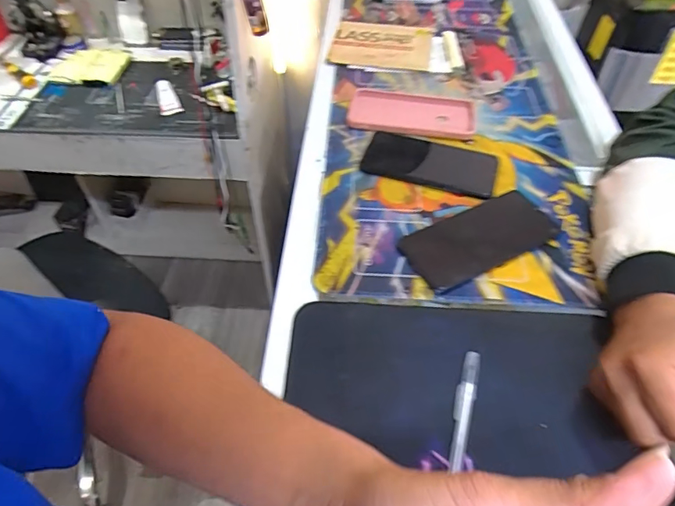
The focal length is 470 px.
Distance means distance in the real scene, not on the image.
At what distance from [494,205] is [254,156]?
65.0cm

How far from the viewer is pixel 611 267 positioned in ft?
1.380

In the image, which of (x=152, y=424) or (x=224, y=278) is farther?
(x=224, y=278)

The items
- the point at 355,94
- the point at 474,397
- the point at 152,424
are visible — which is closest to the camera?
the point at 152,424

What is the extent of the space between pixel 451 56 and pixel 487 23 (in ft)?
0.469

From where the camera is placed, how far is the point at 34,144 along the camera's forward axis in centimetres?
100.5

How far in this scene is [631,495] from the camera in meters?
0.157

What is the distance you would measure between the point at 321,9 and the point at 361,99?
0.850 metres

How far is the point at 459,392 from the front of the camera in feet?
1.248

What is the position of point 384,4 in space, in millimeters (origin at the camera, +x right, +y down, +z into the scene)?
(83, -435, 822)

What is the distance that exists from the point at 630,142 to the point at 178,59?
104.0cm

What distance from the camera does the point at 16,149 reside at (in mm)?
1018

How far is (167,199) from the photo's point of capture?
1.696 metres

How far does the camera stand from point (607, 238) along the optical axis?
1.407ft

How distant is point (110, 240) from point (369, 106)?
52.73 inches

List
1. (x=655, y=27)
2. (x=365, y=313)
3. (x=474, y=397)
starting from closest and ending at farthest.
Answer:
(x=474, y=397)
(x=365, y=313)
(x=655, y=27)

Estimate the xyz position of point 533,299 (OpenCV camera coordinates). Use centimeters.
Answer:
(18.3, 4.3, 44.0)

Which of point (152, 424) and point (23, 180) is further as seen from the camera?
point (23, 180)

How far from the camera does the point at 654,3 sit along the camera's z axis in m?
0.947

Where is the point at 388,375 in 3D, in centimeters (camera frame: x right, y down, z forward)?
(4.3, 10.3, 39.4)

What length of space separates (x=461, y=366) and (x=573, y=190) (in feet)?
0.909

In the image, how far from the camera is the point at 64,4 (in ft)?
3.592
